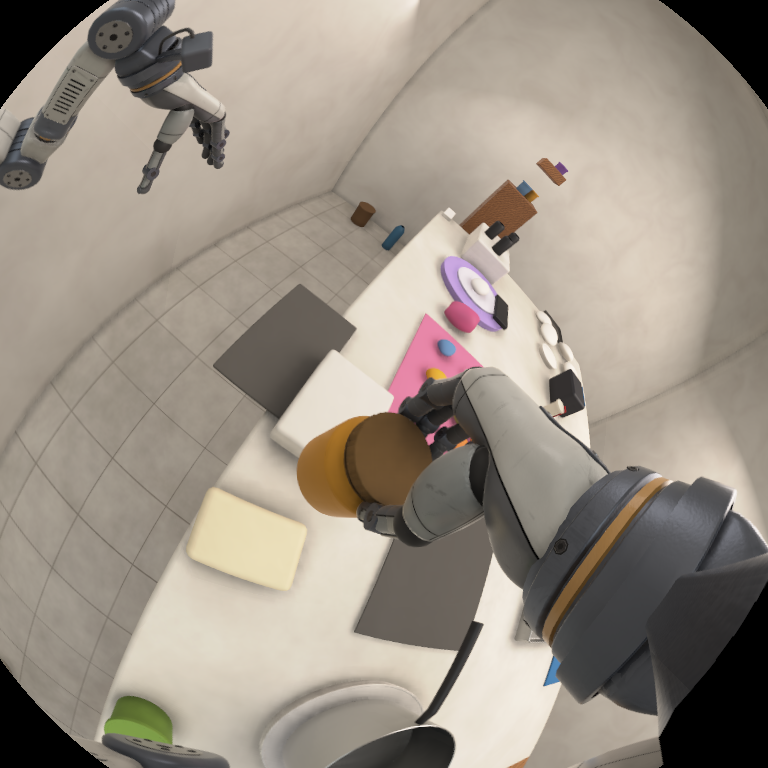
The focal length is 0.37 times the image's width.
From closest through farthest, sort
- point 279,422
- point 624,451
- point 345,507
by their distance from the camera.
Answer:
point 345,507 → point 279,422 → point 624,451

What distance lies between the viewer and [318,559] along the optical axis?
42.1cm

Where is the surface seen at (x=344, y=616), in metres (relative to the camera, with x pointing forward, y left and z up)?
(0.391, 0.071, -0.420)

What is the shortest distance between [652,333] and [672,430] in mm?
1092

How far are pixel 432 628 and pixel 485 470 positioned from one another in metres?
0.622

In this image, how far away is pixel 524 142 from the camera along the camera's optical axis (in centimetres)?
140.8

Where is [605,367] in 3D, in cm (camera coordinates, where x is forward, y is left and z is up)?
(245.5, -242.2, 18.0)

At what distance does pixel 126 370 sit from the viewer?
88.0 cm

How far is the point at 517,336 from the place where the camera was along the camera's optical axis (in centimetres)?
124.1

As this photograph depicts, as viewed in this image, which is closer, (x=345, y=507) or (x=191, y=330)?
(x=345, y=507)

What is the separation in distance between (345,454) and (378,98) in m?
2.418

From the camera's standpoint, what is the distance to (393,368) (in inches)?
27.60

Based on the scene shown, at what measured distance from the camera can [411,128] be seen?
162.9 centimetres

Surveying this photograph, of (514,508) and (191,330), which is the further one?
(191,330)

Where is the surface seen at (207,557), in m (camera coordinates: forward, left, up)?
(0.292, 0.246, -0.242)

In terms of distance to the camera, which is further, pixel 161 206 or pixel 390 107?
pixel 390 107

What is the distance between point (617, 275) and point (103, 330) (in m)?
3.570

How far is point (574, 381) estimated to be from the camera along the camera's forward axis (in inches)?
44.19

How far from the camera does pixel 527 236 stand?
196.6cm

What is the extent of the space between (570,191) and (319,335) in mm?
2319

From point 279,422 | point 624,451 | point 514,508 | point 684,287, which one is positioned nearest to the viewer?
point 514,508

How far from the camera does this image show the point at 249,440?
0.447m

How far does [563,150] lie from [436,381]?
247.0 centimetres
